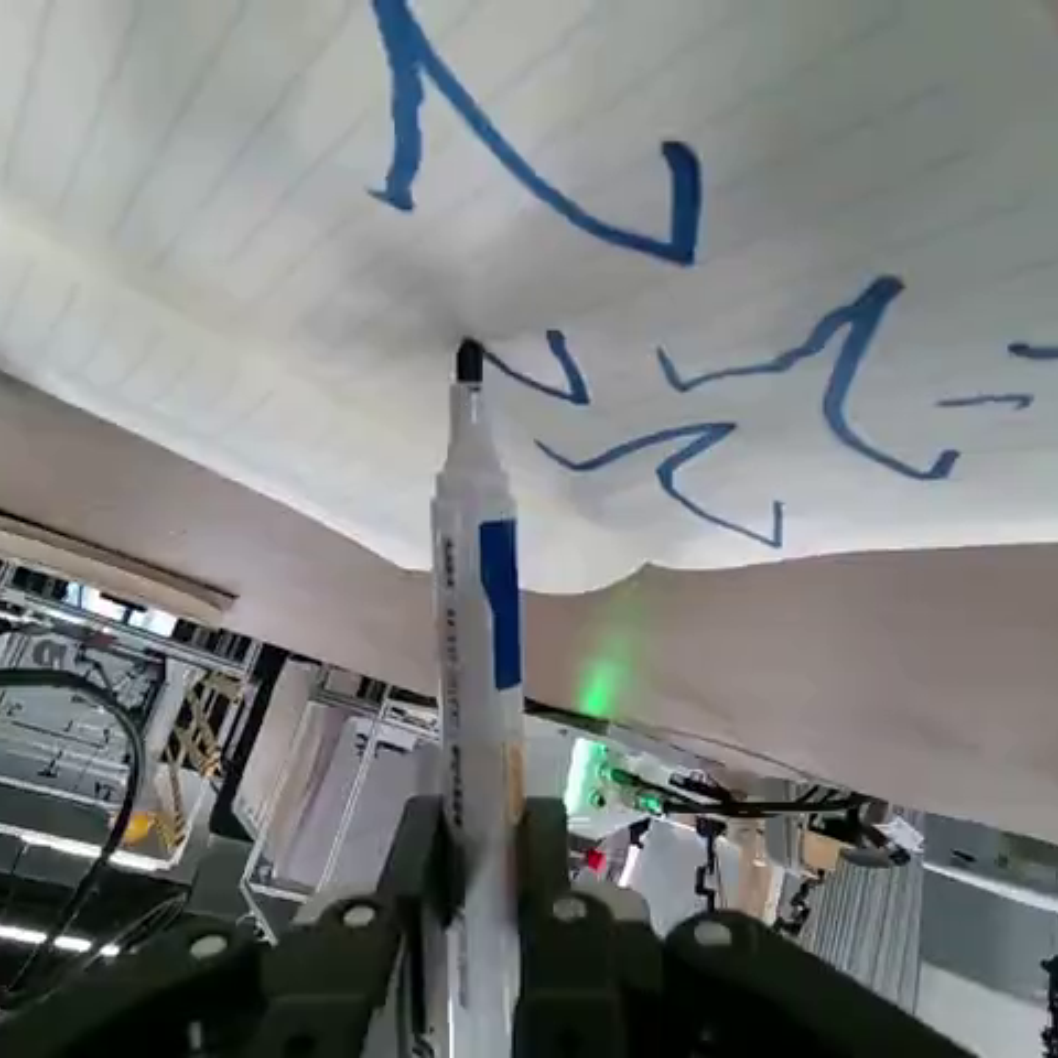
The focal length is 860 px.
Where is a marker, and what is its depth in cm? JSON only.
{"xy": [474, 508], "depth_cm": 12.6}
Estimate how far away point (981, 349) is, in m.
0.11
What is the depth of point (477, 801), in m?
0.14
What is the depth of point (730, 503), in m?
0.18
